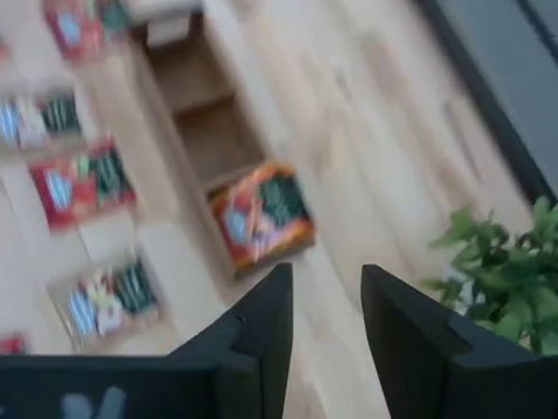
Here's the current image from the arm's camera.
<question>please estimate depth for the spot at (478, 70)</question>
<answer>17.1 in</answer>
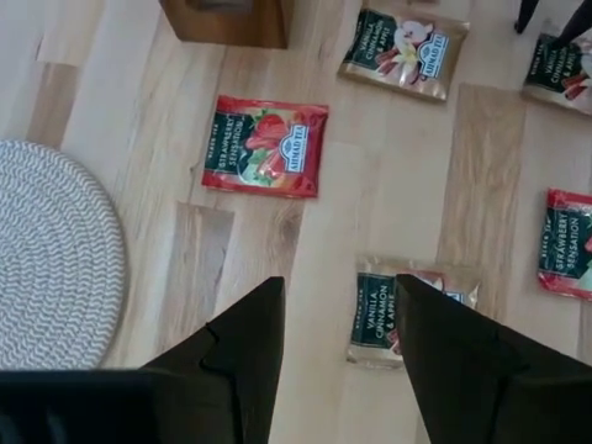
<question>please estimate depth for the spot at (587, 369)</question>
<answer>2.4 in</answer>
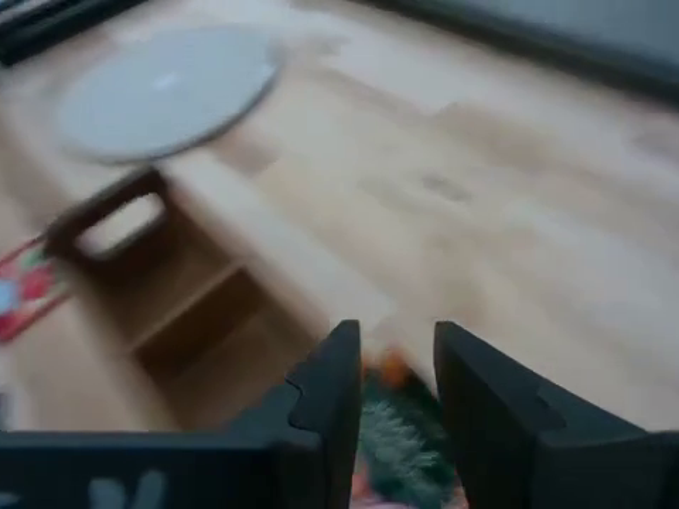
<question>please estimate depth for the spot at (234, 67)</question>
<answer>16.0 in</answer>
